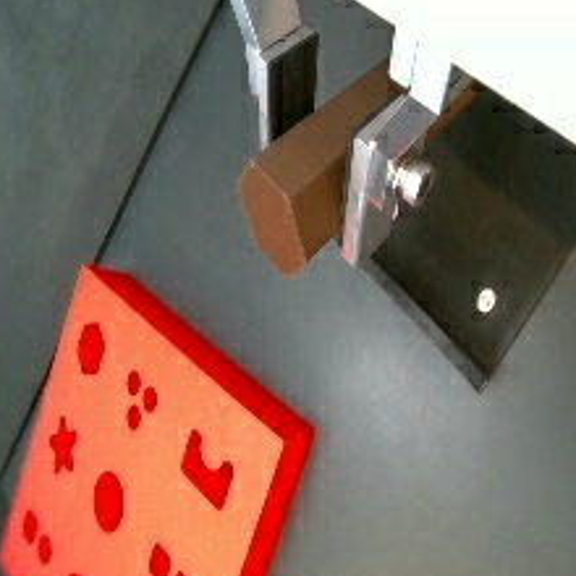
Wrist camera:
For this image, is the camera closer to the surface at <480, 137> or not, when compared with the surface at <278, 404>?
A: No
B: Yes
B

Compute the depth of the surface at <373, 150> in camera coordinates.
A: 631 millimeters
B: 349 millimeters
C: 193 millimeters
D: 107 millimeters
D

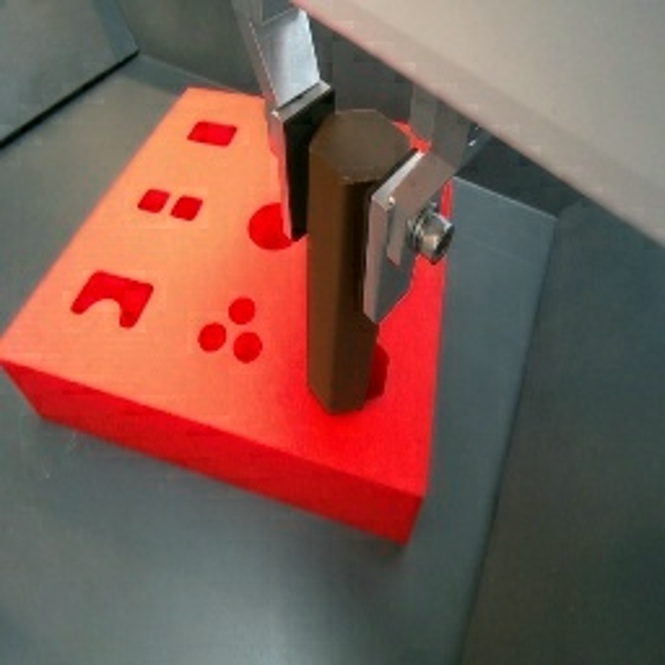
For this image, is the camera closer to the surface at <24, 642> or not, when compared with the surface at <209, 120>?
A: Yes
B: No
A

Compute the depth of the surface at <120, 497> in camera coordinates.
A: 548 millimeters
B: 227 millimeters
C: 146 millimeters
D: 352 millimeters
B

